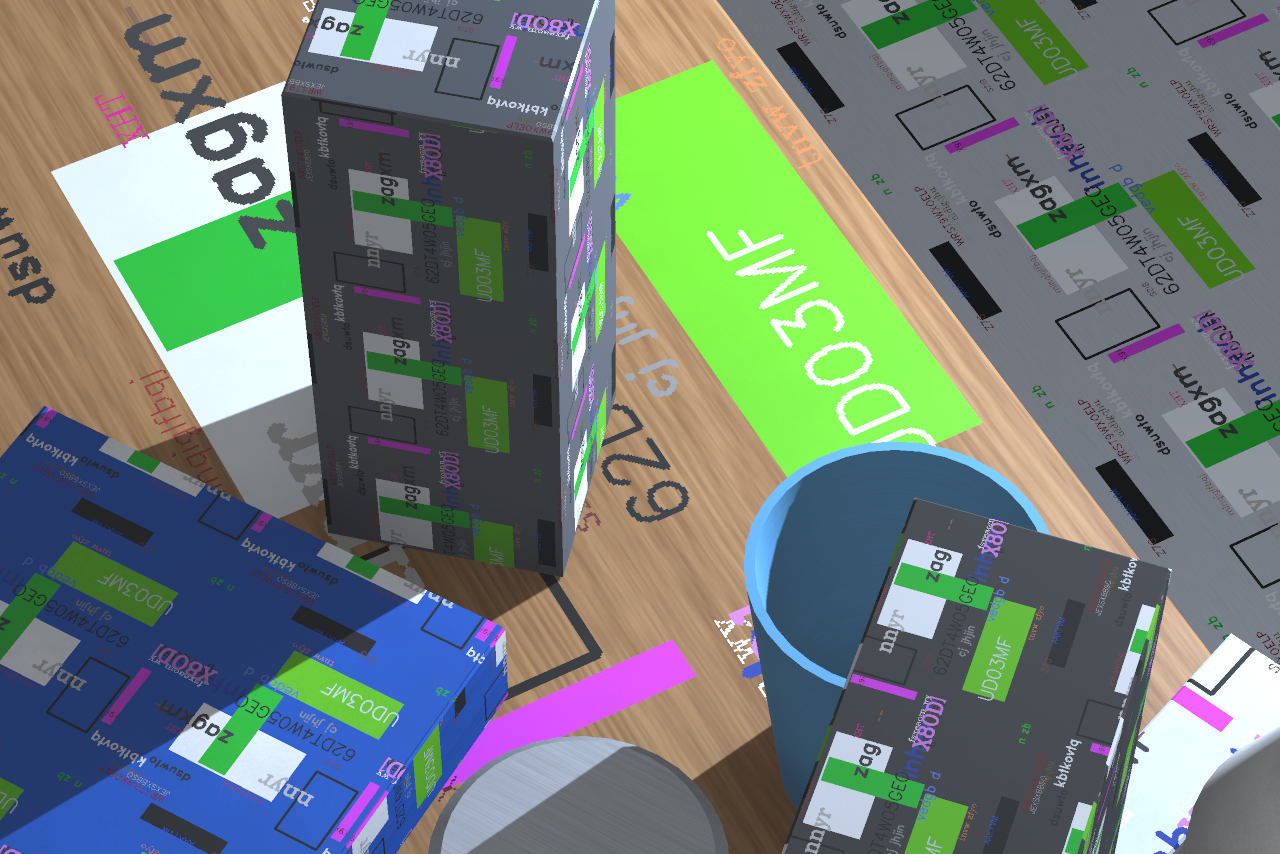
(1) camera to the box @ column 458, row 267 distance pls
Solution: 105 cm
(2) Depth estimate for pixel column 507, row 476, please.
Solution: 112 cm
(3) is the camera less than 50 cm away from pixel column 758, row 221
Yes or no?
Solution: no
